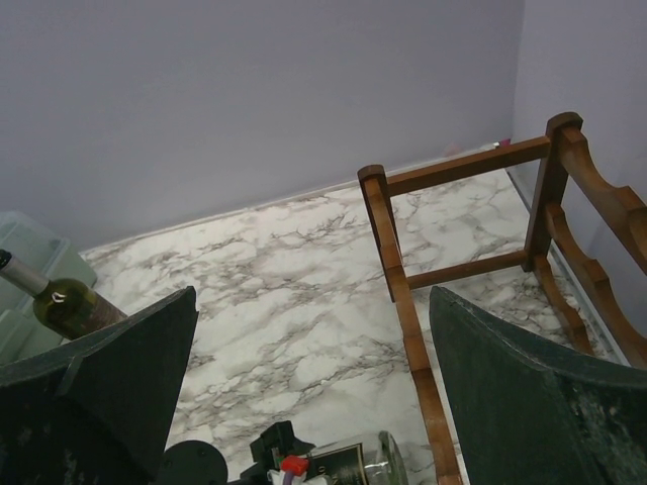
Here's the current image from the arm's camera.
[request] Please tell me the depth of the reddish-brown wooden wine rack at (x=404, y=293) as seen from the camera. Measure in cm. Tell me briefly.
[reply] Around 35.2 cm.
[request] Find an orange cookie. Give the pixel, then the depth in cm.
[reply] I can't tell, because I don't see any orange cookie.
